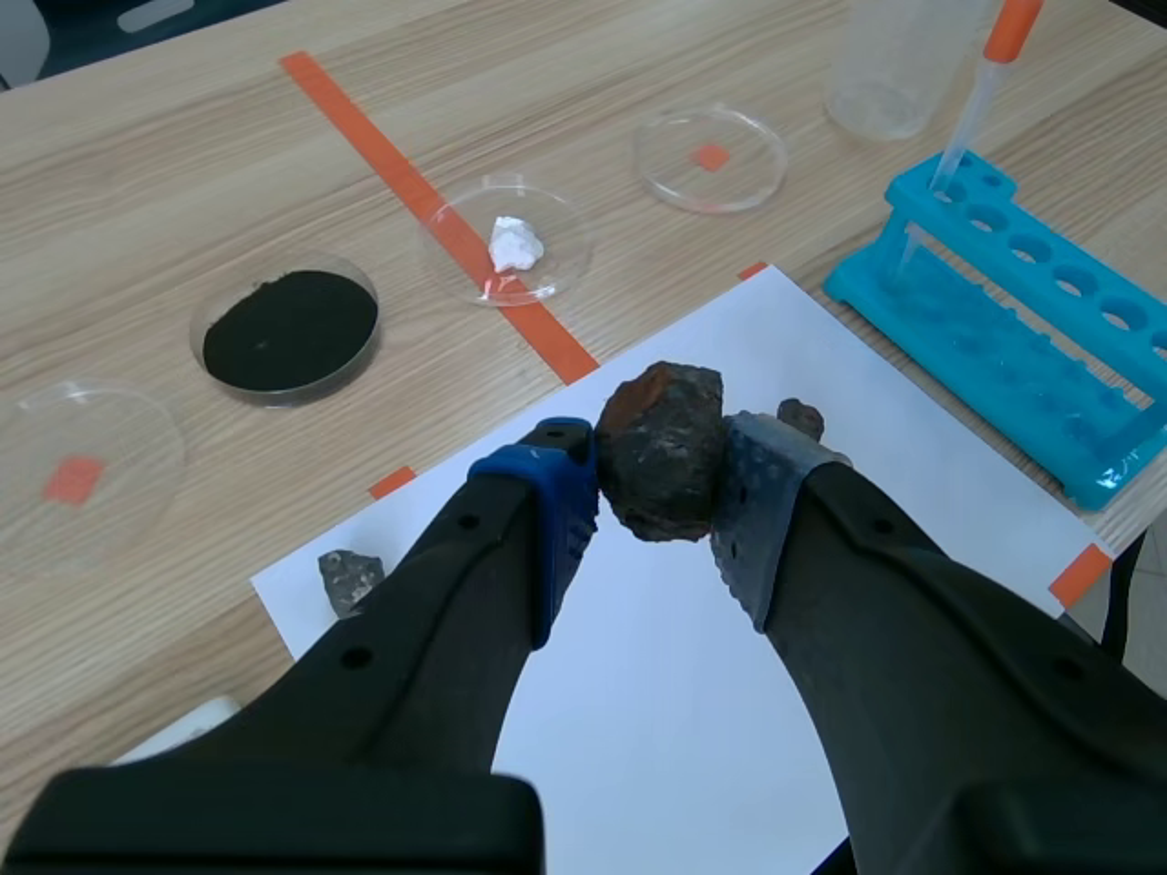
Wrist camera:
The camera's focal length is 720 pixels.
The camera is 28 cm above the table.
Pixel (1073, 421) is 2 cm above the table.
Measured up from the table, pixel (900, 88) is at 3 cm.
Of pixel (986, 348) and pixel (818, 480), pixel (986, 348) is lower.
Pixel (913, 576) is 19 cm above the table.
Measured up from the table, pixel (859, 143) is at 0 cm.
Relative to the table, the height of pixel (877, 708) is 18 cm.
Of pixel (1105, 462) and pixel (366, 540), pixel (366, 540) is lower.
